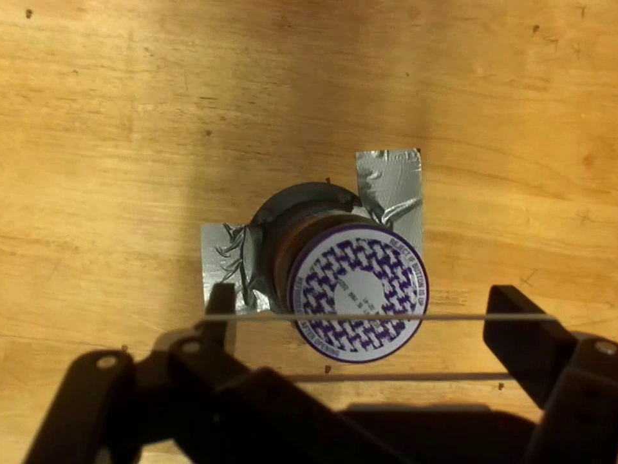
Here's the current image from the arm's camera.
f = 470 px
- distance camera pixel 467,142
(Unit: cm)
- 35.8 centimetres
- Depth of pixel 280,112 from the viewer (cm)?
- 33.6 centimetres
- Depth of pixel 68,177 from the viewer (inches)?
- 12.6 inches
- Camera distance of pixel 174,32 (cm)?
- 32.0 centimetres
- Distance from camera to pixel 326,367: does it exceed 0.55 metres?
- no
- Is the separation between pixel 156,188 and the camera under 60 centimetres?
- yes
